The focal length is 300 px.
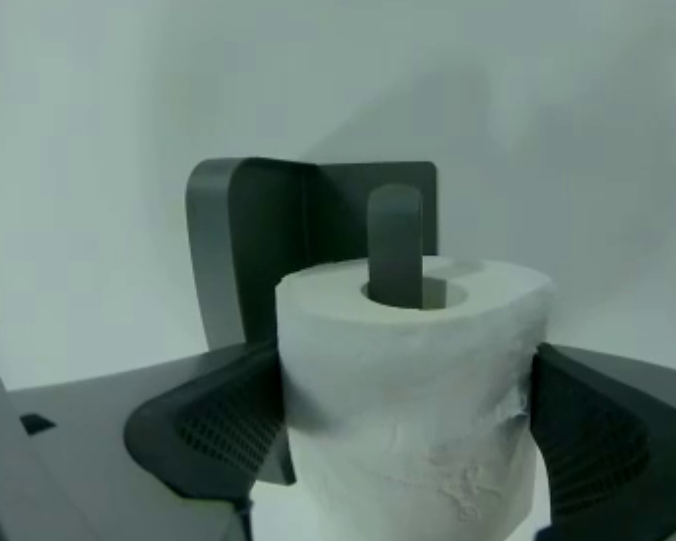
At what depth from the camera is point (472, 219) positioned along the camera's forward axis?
0.164m

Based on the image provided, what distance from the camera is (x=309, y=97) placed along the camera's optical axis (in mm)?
170

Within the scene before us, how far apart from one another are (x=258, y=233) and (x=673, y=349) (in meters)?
0.307

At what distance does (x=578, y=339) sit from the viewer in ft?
0.551

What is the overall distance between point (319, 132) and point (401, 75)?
2.48 inches

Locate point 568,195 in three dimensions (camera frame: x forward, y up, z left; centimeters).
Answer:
(14.2, 4.0, -14.0)

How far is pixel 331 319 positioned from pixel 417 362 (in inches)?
0.96

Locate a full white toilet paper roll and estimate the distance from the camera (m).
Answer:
(409, 414), 0.071 m

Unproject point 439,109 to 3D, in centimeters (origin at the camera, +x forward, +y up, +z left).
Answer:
(15.0, 9.4, -5.7)

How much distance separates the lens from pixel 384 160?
0.554 ft

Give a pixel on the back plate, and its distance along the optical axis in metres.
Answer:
(252, 233), 0.127 metres

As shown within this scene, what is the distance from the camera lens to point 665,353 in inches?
5.95

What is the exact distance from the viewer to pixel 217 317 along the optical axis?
0.125m

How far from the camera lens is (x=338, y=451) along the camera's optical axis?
3.22 inches

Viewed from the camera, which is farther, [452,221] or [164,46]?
[164,46]

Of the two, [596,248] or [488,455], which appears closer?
[488,455]

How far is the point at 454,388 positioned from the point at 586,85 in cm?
19.1

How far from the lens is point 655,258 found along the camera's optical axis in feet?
0.441

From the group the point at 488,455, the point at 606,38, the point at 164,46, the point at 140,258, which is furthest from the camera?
the point at 140,258
